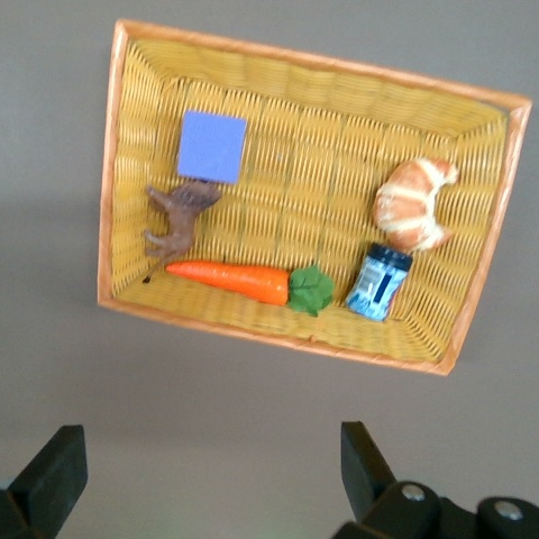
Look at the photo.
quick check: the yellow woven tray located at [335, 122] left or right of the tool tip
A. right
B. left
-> A
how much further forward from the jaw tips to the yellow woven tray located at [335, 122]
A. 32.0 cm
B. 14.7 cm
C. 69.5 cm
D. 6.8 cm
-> A
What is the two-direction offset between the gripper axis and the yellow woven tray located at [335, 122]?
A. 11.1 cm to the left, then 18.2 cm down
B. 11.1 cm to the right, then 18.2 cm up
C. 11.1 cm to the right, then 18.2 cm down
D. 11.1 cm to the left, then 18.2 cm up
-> B
